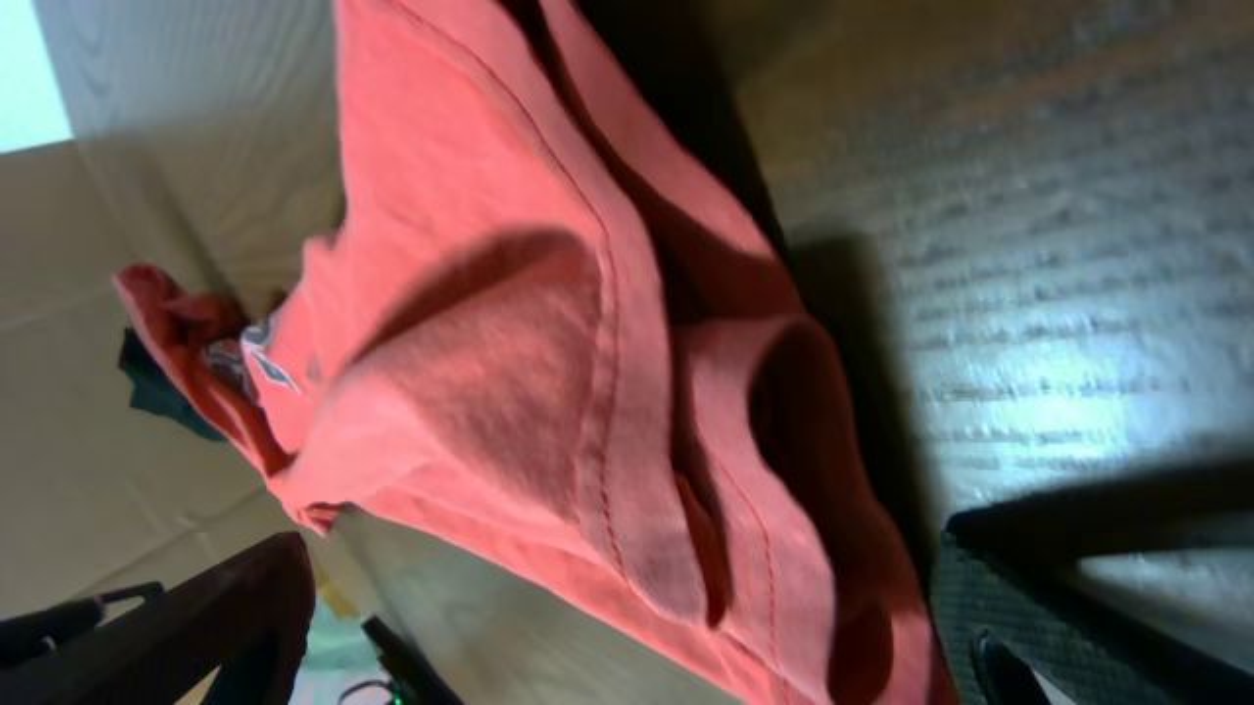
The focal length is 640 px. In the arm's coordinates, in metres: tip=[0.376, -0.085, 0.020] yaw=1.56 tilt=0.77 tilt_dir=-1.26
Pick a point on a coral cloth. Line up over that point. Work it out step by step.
Coral cloth: at (573, 408)
Where the gripper would land: (651, 552)
Error right in the picture ≈ -0.024 m
Error up in the picture ≈ 0.011 m
Picture right, in the arm's axes = (cos(yaw), sin(yaw)) = (cos(1.56), sin(1.56)) = (0.011, 1.000)
Picture up, in the arm's axes = (-sin(yaw), cos(yaw)) = (-1.000, 0.011)
Move = error right × picture right + error up × picture up = -0.024 × (0.011, 1.000) + 0.011 × (-1.000, 0.011) = (-0.011, -0.024) m
New position = tip + move = (0.376, -0.085) + (-0.011, -0.024) = (0.365, -0.109) m
Distance to move = √((-0.011)² + (-0.024)²) = 0.026 m
Lined up before the move (within 0.02 m)? 0.026 ≥ 0.02, so no
